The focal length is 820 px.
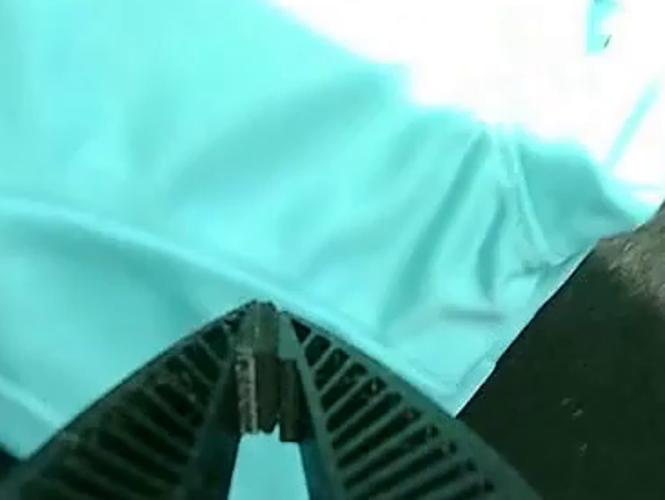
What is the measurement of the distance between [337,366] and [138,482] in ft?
0.116

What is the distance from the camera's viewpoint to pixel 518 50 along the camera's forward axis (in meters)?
0.204

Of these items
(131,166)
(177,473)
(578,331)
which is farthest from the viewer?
(578,331)

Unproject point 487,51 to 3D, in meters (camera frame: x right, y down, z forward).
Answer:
(0.039, -0.049, 0.204)

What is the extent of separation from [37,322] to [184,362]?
9.3 centimetres

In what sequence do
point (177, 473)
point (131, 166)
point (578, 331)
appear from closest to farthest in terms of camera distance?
1. point (177, 473)
2. point (131, 166)
3. point (578, 331)

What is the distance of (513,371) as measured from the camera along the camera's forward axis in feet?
0.794

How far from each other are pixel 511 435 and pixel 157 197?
4.99 inches

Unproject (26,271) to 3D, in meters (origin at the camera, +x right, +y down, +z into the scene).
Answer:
(-0.073, 0.005, 0.196)

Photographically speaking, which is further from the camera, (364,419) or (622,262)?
(622,262)

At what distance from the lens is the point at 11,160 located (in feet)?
0.650

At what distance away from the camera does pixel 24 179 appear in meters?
0.198

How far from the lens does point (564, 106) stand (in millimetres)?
202

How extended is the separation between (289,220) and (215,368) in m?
0.080

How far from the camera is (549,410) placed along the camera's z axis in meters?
0.247

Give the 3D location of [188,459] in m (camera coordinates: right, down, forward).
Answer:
(-0.017, 0.025, 0.101)

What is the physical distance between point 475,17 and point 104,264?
109 millimetres

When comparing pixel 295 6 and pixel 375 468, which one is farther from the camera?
pixel 295 6

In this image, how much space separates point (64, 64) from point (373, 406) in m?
0.127

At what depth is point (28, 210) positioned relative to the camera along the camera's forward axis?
0.644 feet

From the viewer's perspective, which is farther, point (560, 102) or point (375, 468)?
point (560, 102)

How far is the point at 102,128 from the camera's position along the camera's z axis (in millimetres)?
195

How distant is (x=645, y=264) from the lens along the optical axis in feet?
0.779
